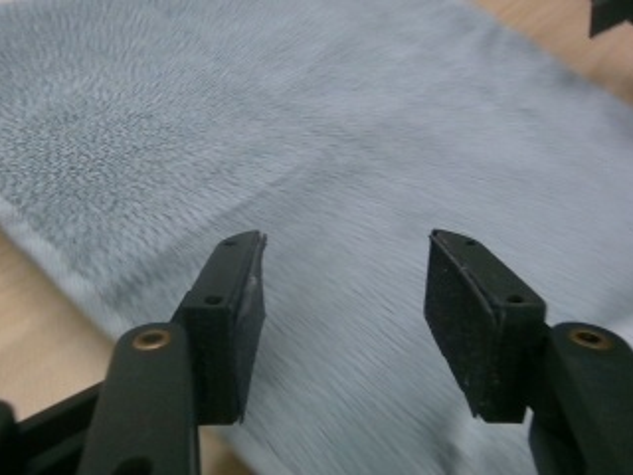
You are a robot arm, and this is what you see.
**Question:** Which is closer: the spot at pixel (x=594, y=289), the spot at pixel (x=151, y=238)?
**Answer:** The spot at pixel (x=151, y=238) is the nearer one.

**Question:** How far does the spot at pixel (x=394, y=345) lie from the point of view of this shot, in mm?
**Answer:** Around 161 millimetres.

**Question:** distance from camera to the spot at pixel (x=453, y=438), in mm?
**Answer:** 146 millimetres, roughly.

